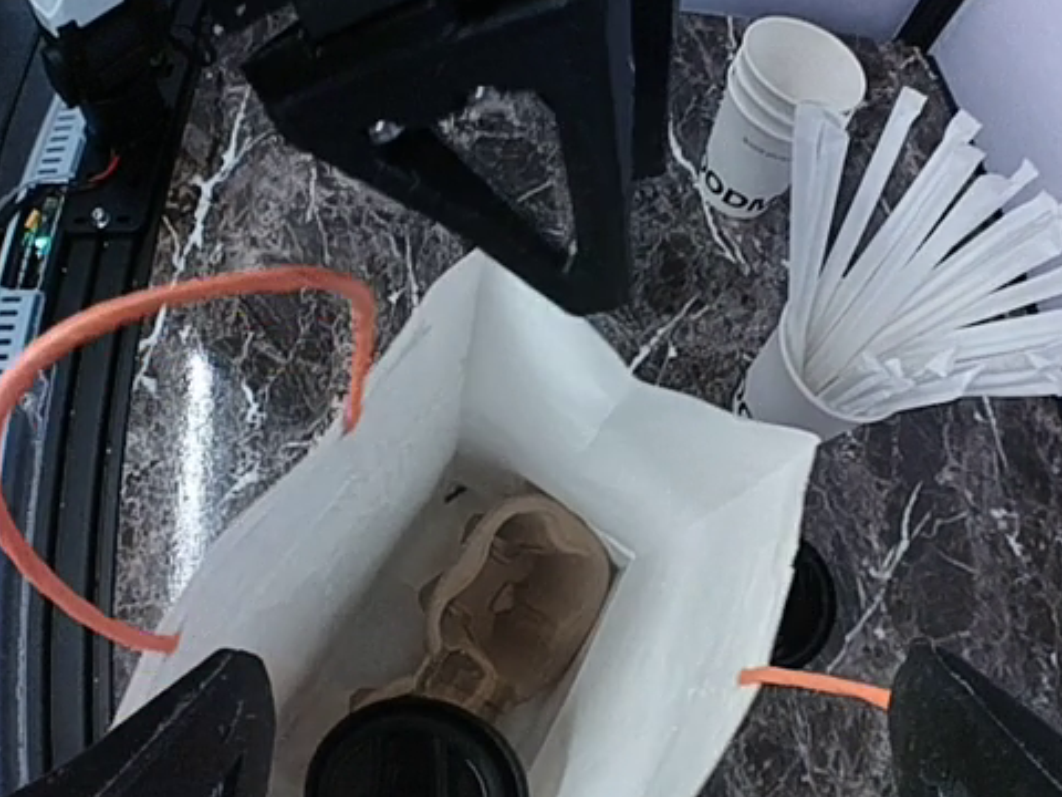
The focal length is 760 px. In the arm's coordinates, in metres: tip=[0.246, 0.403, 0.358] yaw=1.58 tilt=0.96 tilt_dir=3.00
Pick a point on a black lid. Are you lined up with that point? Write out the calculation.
Black lid: pixel (410, 771)
Where the gripper would land, going straight down: (460, 694)
Error right in the image ≈ -0.024 m
Error up in the image ≈ -0.033 m
Image right, in the arm's axes = (cos(yaw), sin(yaw)) = (cos(1.58), sin(1.58)) = (-0.009, 1.000)
Image up, in the arm's axes = (-sin(yaw), cos(yaw)) = (-1.000, -0.009)
Move = error right × image right + error up × image up = -0.024 × (-0.009, 1.000) + (-0.033) × (-1.000, -0.009) = (0.033, -0.024) m
Goal = tip + move = (0.246, 0.403) + (0.033, -0.024) = (0.279, 0.379) m
Distance to move = √(0.033² + (-0.024)²) = 0.041 m
Lined up (within 0.02 m)? 0.041 ≥ 0.02, so no
